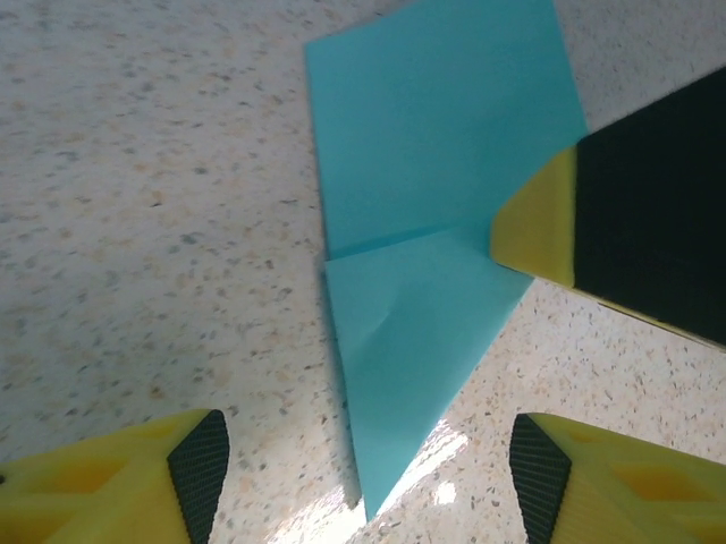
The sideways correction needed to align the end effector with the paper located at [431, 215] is 1.0 inches to the right.
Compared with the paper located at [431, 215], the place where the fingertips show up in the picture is lower.
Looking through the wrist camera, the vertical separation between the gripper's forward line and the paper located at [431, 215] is 0.4 inches up.
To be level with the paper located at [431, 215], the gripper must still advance 4.2 inches.
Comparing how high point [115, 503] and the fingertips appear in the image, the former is lower.
